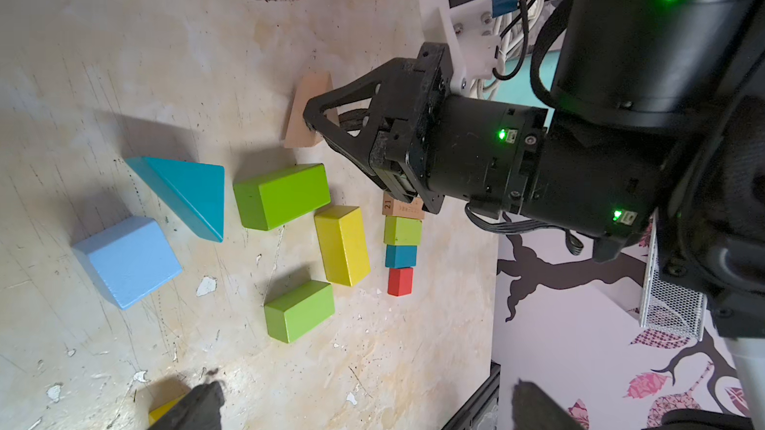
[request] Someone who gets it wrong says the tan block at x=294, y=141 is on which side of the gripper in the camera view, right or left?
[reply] right
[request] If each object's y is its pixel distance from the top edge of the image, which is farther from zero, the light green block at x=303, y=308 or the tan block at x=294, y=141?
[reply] the light green block
